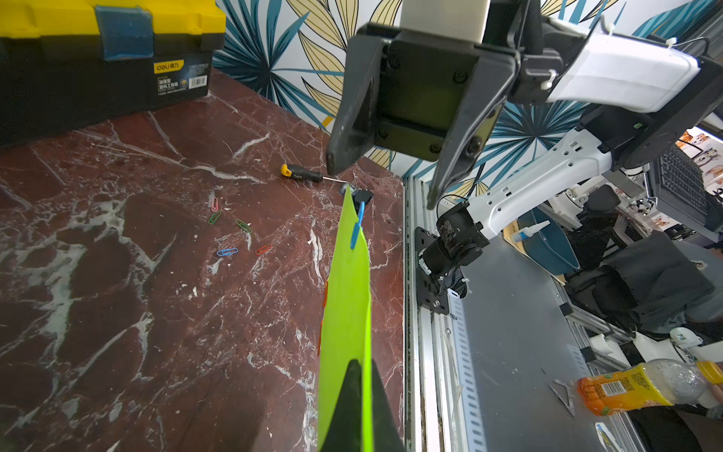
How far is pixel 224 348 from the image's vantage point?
0.294m

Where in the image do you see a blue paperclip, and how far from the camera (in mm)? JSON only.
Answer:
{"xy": [357, 229], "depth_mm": 121}

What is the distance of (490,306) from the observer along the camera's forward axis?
1.901 feet

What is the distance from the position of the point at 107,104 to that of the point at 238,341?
14.95 inches

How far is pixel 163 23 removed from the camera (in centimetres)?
36.1

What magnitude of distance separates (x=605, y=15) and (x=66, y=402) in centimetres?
95.1

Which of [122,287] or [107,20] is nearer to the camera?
[122,287]

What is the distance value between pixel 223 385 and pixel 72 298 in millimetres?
172

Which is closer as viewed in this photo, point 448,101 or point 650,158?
point 448,101

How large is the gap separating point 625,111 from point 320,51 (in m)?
0.575

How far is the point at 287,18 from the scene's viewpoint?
1.866 feet

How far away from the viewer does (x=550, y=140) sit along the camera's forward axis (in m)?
0.675

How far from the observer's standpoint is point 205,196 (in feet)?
1.304

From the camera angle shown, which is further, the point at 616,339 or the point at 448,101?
the point at 616,339

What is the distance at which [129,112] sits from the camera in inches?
16.13

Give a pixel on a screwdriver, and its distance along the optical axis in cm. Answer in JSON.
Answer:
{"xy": [301, 174], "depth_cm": 51.5}

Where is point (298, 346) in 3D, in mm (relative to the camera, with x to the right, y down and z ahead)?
(-82, 151, 334)

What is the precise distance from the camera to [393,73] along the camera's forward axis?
0.525 feet

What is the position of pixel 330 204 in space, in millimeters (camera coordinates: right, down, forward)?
(-64, -40, 527)
